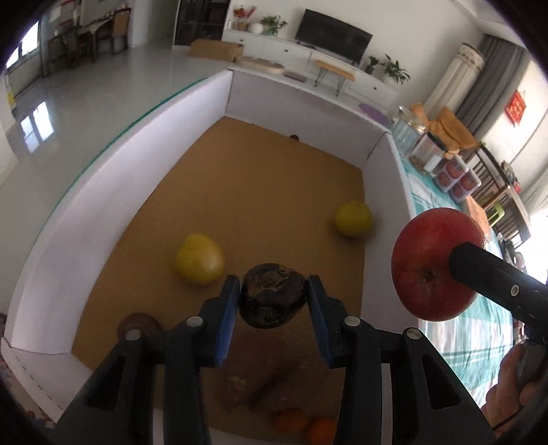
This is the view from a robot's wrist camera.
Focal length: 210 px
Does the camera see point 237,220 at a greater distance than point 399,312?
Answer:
yes
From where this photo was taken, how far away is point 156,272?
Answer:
7.3 in
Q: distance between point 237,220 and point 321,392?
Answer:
8.3 in
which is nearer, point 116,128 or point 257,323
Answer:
point 257,323
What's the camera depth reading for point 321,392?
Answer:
6.3 in
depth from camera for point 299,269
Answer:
9.1 in
